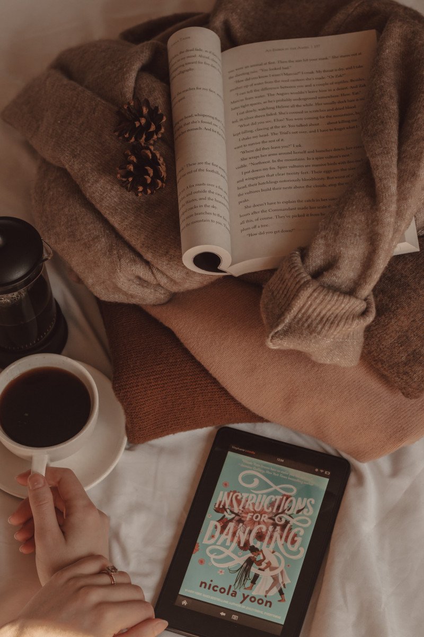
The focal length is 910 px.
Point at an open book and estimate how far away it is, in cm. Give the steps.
Pixel: (263, 143)
Edges: (221, 273), (297, 40)
Span in the image = √((297 − 221)² + (273 − 40)²) = 245 px
True span ≈ 21.1 cm
Depth = focal length × true span ÷ span in the image = 910 × 21.1 ÷ 245 = 78.4 cm
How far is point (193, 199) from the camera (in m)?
0.747
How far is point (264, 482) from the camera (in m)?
0.856
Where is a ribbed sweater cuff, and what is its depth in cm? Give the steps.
Pixel: (314, 316)
Edges: (265, 285), (361, 346)
Span in the image = √((361 − 265)² + (346 − 285)²) = 114 px
True span ≈ 9.1 cm
Depth = focal length × true span ÷ span in the image = 910 × 9.1 ÷ 114 = 72.6 cm
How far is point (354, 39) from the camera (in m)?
0.818
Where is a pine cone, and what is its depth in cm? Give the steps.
Pixel: (140, 122)
Edges: (121, 121), (162, 124)
Span in the image = √((162 − 121)² + (124 − 121)²) = 41 px
True span ≈ 3.6 cm
Depth = focal length × true span ÷ span in the image = 910 × 3.6 ÷ 41 = 79.9 cm
